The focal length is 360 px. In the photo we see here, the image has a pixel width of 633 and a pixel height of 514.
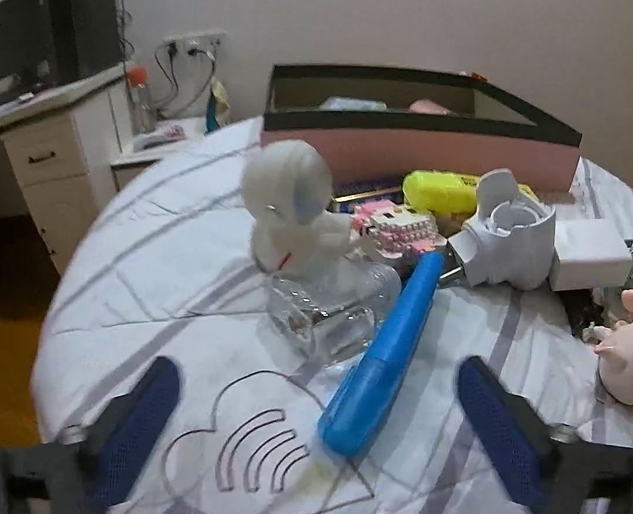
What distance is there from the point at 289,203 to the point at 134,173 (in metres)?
1.086

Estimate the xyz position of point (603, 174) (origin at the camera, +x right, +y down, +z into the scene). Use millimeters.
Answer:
(340, -98, 317)

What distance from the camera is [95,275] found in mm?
179

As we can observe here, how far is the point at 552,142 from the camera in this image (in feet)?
0.806

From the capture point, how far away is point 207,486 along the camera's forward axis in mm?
97

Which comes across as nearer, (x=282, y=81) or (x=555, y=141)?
(x=555, y=141)

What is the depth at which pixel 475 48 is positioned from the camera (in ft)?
3.981

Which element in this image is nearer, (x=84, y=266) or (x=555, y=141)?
(x=84, y=266)

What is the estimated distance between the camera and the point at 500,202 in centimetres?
18.0

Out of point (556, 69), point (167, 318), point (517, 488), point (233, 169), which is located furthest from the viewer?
point (556, 69)

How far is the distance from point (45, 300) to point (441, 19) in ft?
6.303

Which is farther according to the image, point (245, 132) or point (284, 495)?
point (245, 132)

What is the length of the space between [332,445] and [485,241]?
0.386 ft

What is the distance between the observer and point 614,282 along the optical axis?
150 mm

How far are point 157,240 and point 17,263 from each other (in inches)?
67.48

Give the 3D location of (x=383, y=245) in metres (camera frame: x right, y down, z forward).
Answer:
(0.034, -0.006, 0.182)

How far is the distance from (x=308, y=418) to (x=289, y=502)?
0.033m

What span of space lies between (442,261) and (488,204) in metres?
0.049

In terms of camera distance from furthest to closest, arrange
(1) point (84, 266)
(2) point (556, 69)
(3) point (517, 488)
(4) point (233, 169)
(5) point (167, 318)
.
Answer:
(2) point (556, 69) → (4) point (233, 169) → (1) point (84, 266) → (5) point (167, 318) → (3) point (517, 488)

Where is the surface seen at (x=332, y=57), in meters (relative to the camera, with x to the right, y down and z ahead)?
(0.063, -0.767, 1.229)

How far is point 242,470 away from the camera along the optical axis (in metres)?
0.103

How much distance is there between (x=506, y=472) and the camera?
0.068 metres

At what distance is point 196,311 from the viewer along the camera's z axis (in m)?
0.160
